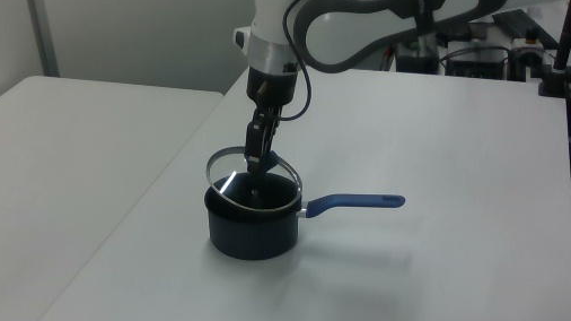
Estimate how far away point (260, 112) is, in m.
1.060
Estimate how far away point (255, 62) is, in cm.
101.4
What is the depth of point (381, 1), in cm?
83.9
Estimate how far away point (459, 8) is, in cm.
82.6
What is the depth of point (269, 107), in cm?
105.2
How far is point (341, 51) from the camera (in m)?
0.872
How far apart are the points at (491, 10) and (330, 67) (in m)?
0.201
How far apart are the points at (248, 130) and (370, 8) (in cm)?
27.3
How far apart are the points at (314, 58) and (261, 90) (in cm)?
16.0
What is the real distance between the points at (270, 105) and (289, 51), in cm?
9.2
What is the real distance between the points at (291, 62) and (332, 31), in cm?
14.8
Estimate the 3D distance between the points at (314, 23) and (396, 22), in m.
0.100
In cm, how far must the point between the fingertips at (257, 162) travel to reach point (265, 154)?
2.9
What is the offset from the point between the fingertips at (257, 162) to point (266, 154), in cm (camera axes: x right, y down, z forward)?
1.7, -1.6, 1.8
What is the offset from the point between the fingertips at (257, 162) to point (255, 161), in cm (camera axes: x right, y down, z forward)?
-0.7, 0.4, -4.9
